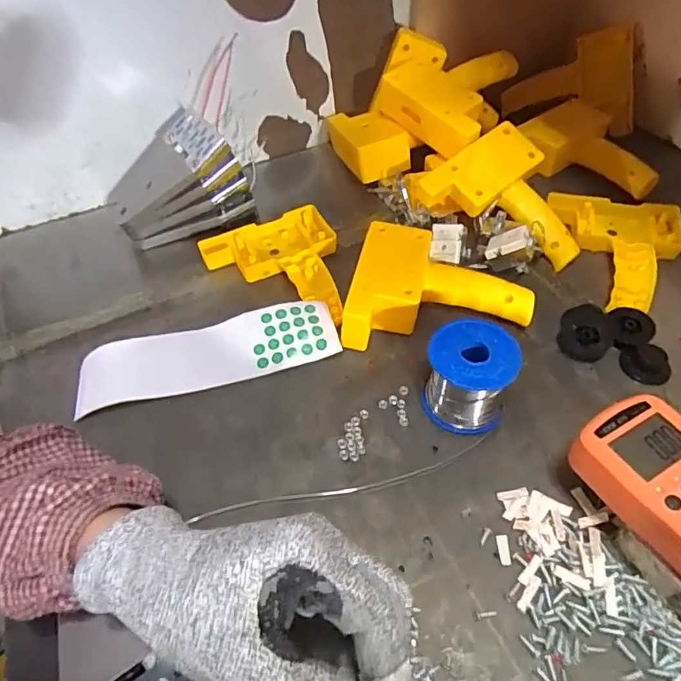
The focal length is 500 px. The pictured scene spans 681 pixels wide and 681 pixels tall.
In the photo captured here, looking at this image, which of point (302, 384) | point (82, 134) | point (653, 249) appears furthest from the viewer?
point (82, 134)

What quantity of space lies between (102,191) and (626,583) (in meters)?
0.610

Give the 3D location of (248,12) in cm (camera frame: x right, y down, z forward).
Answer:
(-9.6, -34.0, 52.3)

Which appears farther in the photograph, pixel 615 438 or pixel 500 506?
pixel 500 506

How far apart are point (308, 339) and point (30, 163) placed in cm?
36.4

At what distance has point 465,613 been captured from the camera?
306mm

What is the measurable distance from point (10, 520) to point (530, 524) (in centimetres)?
30.1

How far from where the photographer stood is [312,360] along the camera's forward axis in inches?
16.71

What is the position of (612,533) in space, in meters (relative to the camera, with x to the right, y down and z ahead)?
(0.176, 0.125, 0.327)

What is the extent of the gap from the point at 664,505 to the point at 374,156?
42.1 centimetres

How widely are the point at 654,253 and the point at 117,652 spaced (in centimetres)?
52.4

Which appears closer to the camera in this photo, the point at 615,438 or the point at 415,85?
the point at 615,438

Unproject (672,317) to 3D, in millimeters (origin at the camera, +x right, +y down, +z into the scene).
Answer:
(296, -20, 450)

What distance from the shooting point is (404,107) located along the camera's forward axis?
547mm

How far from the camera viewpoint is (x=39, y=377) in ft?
1.414

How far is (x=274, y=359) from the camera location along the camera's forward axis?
422mm

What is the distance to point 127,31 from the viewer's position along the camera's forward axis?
0.490 meters

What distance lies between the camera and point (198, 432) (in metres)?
0.388

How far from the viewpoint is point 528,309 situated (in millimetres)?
433

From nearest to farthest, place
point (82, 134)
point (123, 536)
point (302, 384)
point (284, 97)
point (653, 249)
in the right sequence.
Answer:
1. point (123, 536)
2. point (302, 384)
3. point (653, 249)
4. point (82, 134)
5. point (284, 97)

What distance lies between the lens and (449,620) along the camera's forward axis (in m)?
0.305

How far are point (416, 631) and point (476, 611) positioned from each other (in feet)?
0.130

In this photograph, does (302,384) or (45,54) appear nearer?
(302,384)
